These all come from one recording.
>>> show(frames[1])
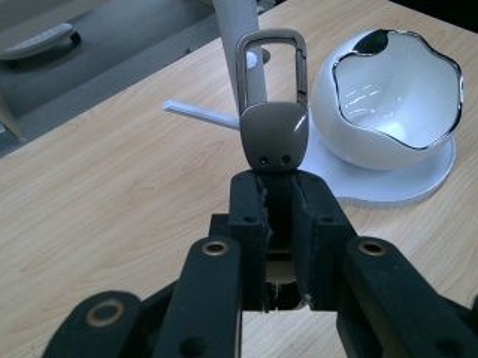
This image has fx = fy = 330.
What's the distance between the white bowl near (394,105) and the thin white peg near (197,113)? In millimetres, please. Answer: About 242 millimetres
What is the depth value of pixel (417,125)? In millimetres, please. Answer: About 331 millimetres
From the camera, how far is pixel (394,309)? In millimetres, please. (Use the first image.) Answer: About 54 millimetres
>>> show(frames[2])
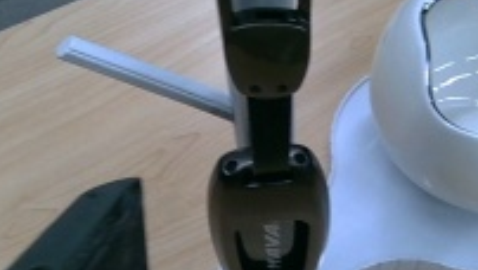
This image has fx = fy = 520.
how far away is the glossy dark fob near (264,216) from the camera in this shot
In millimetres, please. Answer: About 164 millimetres
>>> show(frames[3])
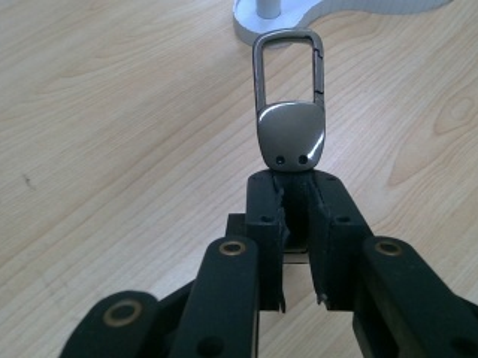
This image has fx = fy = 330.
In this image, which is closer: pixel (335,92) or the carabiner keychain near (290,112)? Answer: The carabiner keychain near (290,112)
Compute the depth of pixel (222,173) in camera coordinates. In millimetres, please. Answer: About 225 millimetres
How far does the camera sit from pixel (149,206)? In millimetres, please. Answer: About 220 millimetres
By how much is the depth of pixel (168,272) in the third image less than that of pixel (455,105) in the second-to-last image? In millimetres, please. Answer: 102 millimetres
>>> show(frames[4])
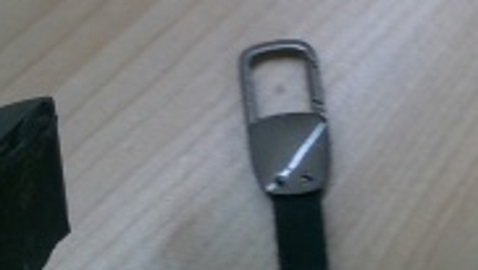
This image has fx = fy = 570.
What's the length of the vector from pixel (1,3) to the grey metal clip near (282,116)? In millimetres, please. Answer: About 92 millimetres
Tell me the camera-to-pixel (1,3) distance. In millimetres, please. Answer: About 169 millimetres
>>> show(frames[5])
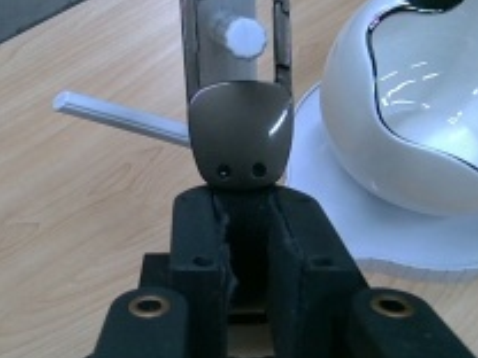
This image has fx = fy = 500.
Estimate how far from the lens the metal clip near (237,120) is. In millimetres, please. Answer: About 117 millimetres
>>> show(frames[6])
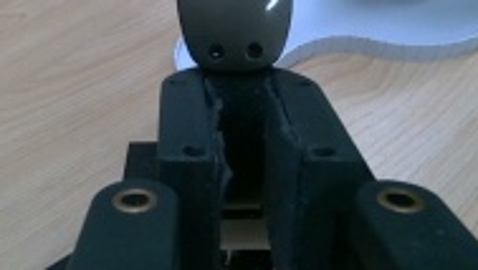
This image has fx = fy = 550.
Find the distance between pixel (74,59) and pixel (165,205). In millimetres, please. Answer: About 276 millimetres
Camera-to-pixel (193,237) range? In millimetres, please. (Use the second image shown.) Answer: About 287 millimetres
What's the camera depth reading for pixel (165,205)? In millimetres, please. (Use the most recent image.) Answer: About 74 millimetres
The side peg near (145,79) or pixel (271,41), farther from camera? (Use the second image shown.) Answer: The side peg near (145,79)
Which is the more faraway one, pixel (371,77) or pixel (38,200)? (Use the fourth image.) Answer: Pixel (371,77)
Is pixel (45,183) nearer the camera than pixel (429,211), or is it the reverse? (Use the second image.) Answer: Pixel (429,211)
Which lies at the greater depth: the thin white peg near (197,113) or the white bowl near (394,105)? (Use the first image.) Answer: The white bowl
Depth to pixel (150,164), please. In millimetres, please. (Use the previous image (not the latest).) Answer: About 341 millimetres
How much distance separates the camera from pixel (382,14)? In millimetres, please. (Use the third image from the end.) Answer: About 158 millimetres
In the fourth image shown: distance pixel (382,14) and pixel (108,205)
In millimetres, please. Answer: About 91 millimetres
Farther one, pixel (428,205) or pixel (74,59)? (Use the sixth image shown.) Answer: Pixel (74,59)
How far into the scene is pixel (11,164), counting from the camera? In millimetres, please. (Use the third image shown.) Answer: About 239 millimetres
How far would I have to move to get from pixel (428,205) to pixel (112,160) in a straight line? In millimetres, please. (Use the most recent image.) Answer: About 242 millimetres
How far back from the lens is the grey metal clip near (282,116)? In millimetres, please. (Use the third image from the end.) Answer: About 145 millimetres
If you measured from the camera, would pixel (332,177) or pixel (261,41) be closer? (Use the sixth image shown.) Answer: Pixel (332,177)
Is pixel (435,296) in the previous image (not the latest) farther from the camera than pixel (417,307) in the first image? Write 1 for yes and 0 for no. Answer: 1
